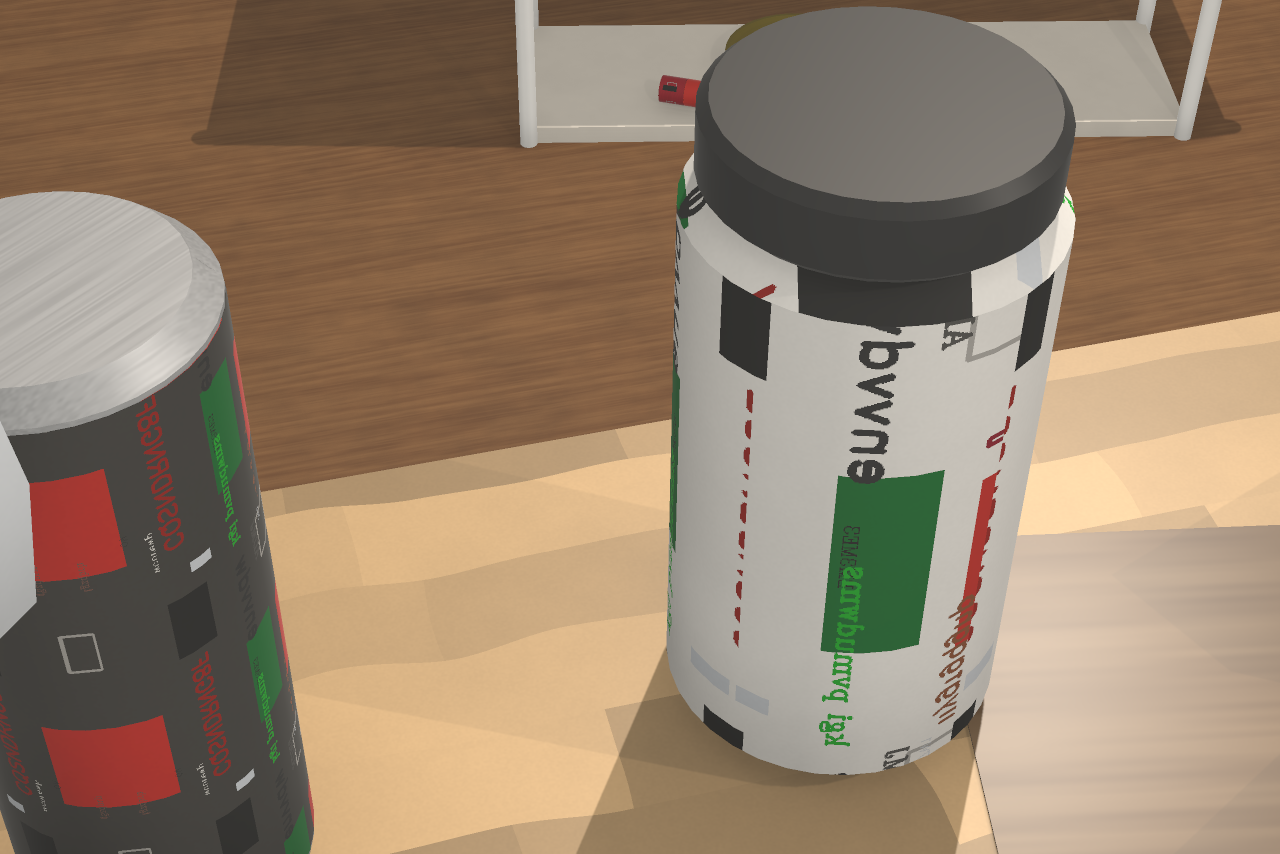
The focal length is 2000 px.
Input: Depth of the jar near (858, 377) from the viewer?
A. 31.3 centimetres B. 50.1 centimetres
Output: A. 31.3 centimetres
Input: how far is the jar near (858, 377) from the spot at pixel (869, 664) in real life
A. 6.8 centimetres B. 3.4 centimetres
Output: A. 6.8 centimetres
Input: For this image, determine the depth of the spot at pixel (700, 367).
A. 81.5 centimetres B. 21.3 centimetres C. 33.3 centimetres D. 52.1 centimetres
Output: C. 33.3 centimetres
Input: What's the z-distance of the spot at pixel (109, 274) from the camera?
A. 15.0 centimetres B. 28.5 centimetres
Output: B. 28.5 centimetres
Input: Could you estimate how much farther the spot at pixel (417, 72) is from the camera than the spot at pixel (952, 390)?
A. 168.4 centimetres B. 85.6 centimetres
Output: A. 168.4 centimetres
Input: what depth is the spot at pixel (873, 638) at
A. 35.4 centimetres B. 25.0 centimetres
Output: A. 35.4 centimetres
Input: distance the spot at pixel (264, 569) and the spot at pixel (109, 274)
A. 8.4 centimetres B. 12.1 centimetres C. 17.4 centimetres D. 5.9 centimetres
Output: D. 5.9 centimetres
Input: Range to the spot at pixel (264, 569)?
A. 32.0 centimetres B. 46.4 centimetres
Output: A. 32.0 centimetres
